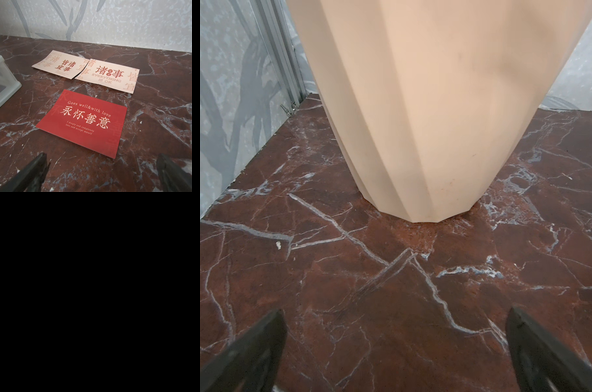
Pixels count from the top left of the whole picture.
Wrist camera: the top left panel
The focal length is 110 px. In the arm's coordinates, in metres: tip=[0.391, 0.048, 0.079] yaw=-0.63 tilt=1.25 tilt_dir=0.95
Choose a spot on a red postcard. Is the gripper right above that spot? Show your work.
Red postcard: pixel (83, 122)
Spot straight below the gripper: (102, 177)
Gap right in the picture ≈ -0.034 m
Gap up in the picture ≈ 0.078 m
Picture right, in the arm's axes = (cos(yaw), sin(yaw)) = (cos(-0.63), sin(-0.63)) = (0.808, -0.589)
Picture up, in the arm's axes = (-sin(yaw), cos(yaw)) = (0.589, 0.808)
Move = gap right × picture right + gap up × picture up = -0.034 × (0.808, -0.589) + 0.078 × (0.589, 0.808) = (0.018, 0.083) m
New position = tip + move = (0.391, 0.048) + (0.018, 0.083) = (0.409, 0.131) m
Length of the move = √(0.018² + 0.083²) = 0.085 m
Lined up (within 0.02 m)? 0.085 ≥ 0.02, so no
